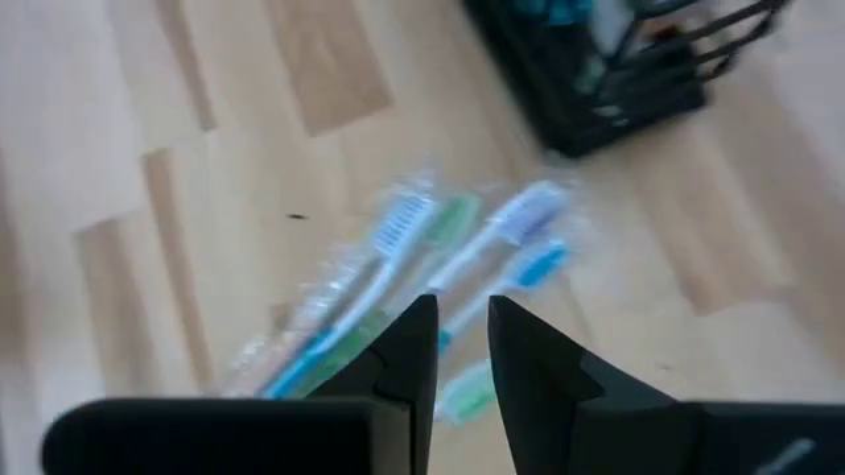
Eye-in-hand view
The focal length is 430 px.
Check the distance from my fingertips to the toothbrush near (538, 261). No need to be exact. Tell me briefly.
approx 9 cm
